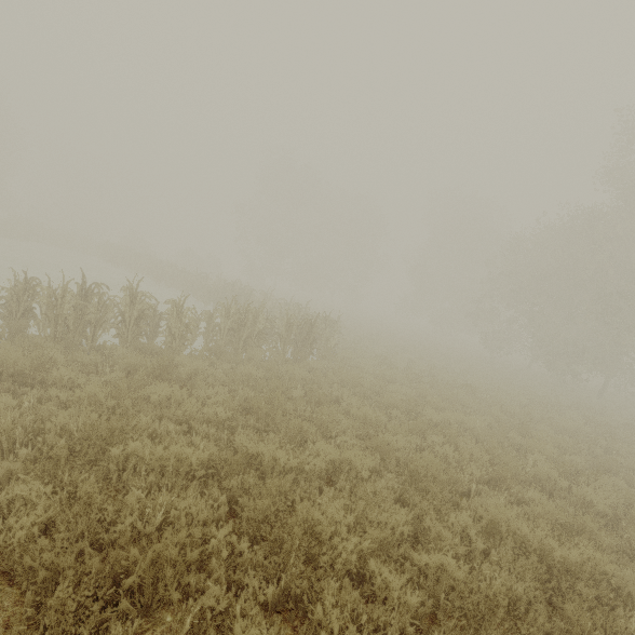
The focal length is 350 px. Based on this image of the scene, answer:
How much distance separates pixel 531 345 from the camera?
26.5 m

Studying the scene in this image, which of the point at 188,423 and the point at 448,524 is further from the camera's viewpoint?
the point at 188,423

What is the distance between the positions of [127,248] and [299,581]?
34.0 m

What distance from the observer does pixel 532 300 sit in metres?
22.7

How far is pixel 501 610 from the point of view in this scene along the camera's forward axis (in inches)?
121

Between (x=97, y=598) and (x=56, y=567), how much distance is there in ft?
1.56

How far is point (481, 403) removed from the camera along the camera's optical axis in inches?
489

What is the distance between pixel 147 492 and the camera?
13.3 ft

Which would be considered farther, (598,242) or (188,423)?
(598,242)

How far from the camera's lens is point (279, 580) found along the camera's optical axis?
3.40 meters

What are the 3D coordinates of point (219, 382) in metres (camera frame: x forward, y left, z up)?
(7.87, 2.23, -1.50)

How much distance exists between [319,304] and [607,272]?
27.5 meters

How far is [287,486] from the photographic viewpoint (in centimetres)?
459

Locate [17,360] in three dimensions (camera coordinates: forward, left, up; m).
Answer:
(5.85, 5.09, -0.73)

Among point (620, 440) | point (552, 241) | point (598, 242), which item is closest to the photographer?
point (620, 440)

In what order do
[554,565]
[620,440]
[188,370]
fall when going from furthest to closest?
[620,440] → [188,370] → [554,565]

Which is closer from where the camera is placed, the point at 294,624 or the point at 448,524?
the point at 294,624

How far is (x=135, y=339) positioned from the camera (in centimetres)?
895

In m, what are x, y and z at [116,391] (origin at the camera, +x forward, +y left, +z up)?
(5.64, 3.30, -1.22)

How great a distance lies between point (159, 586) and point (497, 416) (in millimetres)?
10908

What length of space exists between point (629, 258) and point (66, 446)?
26778 millimetres

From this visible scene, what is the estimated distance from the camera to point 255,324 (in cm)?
1134
